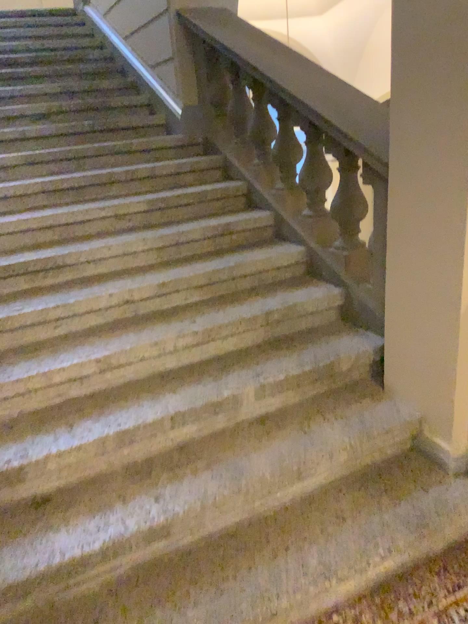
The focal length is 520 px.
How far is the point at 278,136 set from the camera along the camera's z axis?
2.90 m

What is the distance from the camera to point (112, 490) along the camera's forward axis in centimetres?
180

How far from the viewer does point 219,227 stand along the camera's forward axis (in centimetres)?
303

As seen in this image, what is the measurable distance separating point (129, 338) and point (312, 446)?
0.89m

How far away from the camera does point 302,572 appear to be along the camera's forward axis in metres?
1.58

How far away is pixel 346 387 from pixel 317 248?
0.81 metres

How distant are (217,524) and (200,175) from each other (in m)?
2.32

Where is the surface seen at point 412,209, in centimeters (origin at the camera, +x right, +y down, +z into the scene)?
(63, -33, 181)

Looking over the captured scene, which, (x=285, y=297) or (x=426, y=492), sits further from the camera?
(x=285, y=297)

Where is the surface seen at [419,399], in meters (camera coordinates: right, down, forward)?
(0.72, 0.37, 2.02)

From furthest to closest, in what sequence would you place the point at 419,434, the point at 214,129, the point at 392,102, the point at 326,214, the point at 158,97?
1. the point at 158,97
2. the point at 214,129
3. the point at 326,214
4. the point at 419,434
5. the point at 392,102

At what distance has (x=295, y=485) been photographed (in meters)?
1.80

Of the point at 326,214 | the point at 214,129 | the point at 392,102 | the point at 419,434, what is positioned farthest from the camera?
the point at 214,129

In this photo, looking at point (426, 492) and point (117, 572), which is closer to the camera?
point (117, 572)

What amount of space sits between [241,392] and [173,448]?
0.34 metres

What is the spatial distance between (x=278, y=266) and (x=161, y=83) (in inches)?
76.4

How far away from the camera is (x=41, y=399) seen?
2.01 meters

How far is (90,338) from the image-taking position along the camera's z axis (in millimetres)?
2303

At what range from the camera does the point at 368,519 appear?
1.77m

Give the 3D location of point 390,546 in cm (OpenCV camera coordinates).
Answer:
(50, 77, 166)

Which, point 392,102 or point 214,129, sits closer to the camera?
point 392,102

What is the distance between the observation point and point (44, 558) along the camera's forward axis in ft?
5.06

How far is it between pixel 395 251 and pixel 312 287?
2.47 feet
